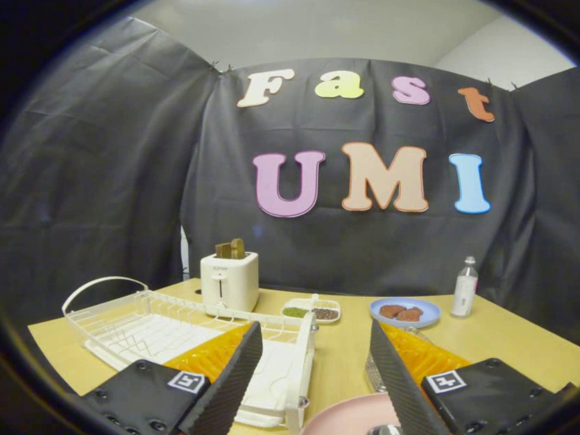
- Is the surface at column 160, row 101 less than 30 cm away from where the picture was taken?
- No.
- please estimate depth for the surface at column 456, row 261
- ~76.4 cm.
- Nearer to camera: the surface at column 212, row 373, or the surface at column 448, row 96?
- The surface at column 212, row 373.
